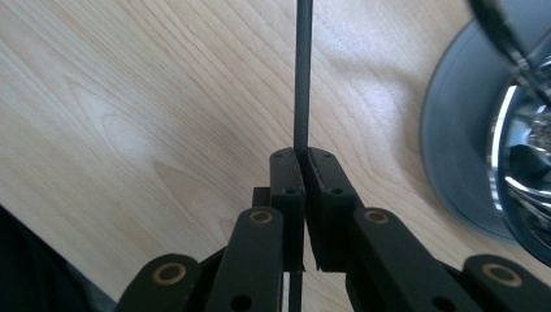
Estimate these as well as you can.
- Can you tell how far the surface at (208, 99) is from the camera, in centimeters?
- Approximately 17.0 centimetres.
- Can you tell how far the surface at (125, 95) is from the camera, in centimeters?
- Approximately 17.1 centimetres.
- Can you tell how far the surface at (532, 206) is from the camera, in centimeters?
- Approximately 16.4 centimetres.
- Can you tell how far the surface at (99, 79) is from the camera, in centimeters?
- Approximately 17.0 centimetres.
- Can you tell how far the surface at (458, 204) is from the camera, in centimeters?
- Approximately 17.6 centimetres.
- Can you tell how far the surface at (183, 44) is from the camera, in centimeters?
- Approximately 16.4 centimetres.
